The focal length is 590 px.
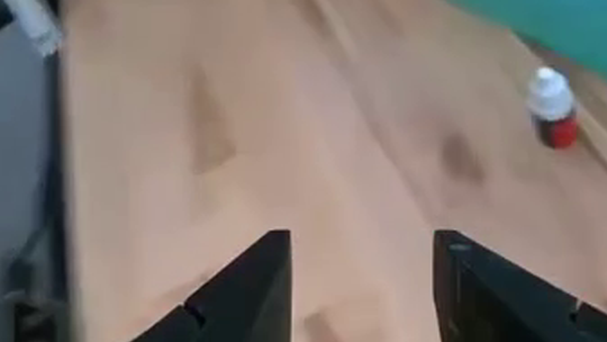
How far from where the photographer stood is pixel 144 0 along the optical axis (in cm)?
53.2

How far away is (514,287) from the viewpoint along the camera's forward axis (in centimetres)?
8.0

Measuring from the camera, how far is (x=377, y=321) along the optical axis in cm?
28.4

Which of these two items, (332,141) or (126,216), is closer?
(332,141)

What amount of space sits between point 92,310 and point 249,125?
15.2 cm

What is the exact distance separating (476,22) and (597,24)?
9.4 cm

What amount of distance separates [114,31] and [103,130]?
0.12 meters

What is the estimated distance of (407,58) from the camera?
0.36 m

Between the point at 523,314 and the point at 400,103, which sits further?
the point at 400,103

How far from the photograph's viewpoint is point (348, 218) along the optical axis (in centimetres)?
32.0

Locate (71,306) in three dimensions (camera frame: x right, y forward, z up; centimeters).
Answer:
(-14.7, 37.7, -8.6)

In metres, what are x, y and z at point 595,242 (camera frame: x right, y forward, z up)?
(0.128, 0.256, -0.031)

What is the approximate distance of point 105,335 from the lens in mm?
353

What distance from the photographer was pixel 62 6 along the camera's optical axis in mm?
599

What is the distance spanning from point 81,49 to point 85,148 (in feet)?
0.42

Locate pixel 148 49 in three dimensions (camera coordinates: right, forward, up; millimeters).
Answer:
(-129, 489, 101)

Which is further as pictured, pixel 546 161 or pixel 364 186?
pixel 364 186

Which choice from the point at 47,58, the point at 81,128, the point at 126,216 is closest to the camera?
the point at 126,216

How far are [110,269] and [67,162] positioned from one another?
0.12 meters

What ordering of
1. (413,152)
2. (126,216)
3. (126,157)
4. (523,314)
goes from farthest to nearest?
1. (126,157)
2. (126,216)
3. (413,152)
4. (523,314)

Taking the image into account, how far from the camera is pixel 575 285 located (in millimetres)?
252

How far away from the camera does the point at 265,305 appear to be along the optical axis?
0.08 m

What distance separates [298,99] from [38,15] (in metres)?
0.32
